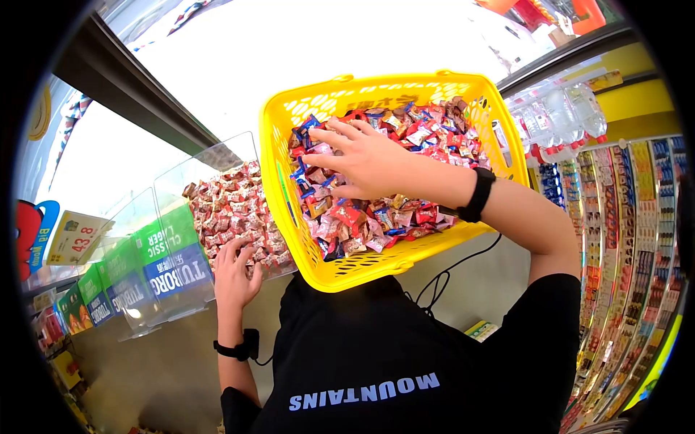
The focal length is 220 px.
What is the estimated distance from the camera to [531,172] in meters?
2.130

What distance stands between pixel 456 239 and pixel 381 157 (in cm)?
17.9

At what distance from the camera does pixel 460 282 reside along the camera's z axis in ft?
6.130

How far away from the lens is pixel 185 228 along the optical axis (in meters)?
0.450

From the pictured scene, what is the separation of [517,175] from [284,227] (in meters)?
0.459

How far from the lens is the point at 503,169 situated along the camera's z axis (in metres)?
0.403

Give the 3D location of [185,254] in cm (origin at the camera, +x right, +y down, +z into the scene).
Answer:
(-45.8, 7.8, 46.3)

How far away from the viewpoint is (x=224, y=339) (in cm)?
34.0

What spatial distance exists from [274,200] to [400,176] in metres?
0.166

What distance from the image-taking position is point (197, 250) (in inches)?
18.25

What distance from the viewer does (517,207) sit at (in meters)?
0.227

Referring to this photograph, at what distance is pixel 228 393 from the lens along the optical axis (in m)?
0.254

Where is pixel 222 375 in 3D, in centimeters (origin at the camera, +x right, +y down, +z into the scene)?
(-27.2, 30.7, 31.2)

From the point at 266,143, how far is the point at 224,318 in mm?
335

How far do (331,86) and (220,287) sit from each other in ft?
1.369

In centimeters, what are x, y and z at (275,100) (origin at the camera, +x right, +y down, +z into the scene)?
(-11.7, -18.2, 27.1)

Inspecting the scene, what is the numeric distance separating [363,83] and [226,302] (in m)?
0.462

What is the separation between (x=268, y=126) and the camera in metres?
0.277
